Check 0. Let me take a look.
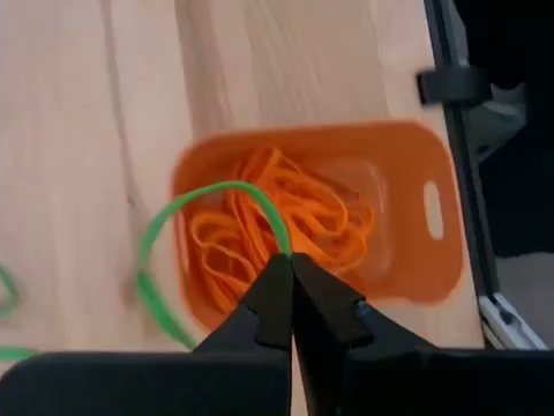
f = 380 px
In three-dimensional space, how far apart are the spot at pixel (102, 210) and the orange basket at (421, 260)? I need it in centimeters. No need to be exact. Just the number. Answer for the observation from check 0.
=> 20
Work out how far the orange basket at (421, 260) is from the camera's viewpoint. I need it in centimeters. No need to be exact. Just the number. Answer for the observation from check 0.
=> 23
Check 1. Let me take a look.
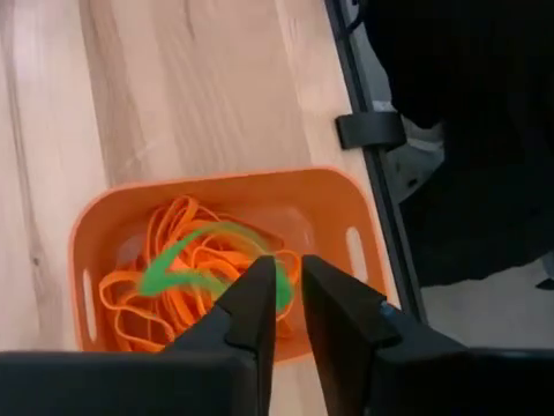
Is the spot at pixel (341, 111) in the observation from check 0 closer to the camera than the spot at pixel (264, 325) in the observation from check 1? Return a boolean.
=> False
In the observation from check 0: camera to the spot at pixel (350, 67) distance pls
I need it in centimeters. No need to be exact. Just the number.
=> 27
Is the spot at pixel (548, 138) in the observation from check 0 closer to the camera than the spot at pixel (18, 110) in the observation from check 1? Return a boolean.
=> False
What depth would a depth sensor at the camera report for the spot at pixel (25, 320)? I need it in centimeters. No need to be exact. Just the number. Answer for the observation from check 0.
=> 21
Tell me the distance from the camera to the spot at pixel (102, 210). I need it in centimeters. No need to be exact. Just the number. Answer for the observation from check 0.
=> 22
